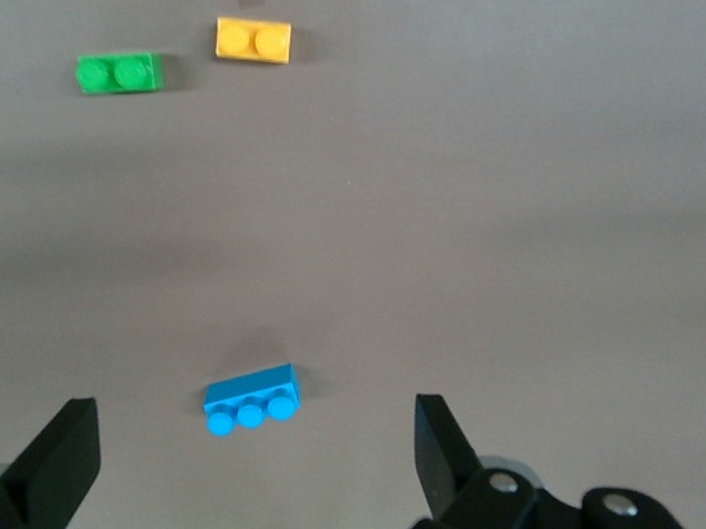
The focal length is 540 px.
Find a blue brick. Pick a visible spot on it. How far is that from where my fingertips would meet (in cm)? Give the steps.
Where the fingertips would meet: at (259, 405), depth ≈ 16.4 cm
Blue brick: at (250, 397), depth ≈ 53.9 cm
Ahead = object depth - fingertip depth = 53.9 - 16.4 = 37.5 cm
Right of the fingertips ≈ -3.2 cm
Down from the fingertips ≈ 13.3 cm
Total distance = sqrt(ahead^2 + right^2 + down^2) = sqrt(37.5^2 + (-3.2)^2 + 13.3^2) = 39.9 cm
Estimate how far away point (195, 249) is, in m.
0.538
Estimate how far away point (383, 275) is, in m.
0.550
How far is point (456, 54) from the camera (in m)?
0.497
